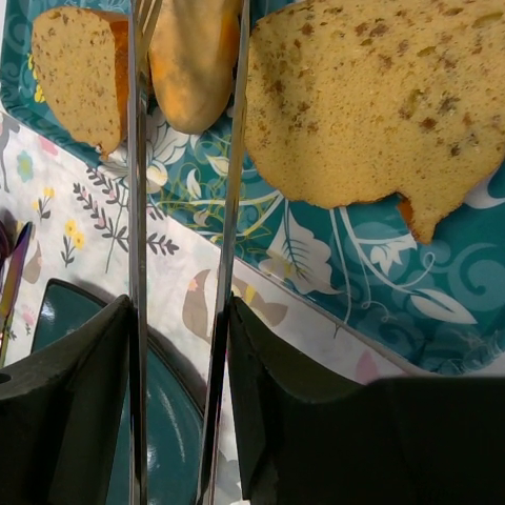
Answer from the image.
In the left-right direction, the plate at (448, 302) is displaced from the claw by 114 mm right.
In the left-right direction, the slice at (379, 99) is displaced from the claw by 75 mm right.
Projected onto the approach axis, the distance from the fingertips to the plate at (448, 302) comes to 16 mm.
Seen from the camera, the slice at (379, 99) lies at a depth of 156 mm.
